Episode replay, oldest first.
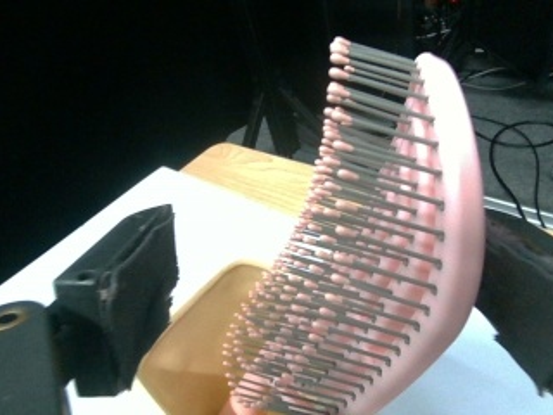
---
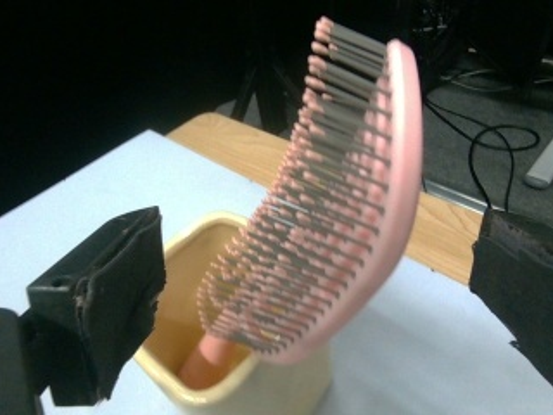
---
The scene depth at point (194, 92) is 1358 millimetres.
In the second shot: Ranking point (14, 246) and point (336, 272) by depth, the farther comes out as point (14, 246).
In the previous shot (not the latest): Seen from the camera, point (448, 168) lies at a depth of 66 millimetres.
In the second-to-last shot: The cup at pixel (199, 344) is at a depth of 190 millimetres.
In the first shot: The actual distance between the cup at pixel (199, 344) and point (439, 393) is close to 142 millimetres.
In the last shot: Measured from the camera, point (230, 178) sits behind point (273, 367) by 252 millimetres.
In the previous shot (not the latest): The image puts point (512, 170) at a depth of 1202 millimetres.
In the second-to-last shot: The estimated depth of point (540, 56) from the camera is 1288 millimetres.
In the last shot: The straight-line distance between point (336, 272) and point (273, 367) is 75 millimetres.
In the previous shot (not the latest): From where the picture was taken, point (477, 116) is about 1452 millimetres away.
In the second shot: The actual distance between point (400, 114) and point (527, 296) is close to 45 millimetres.
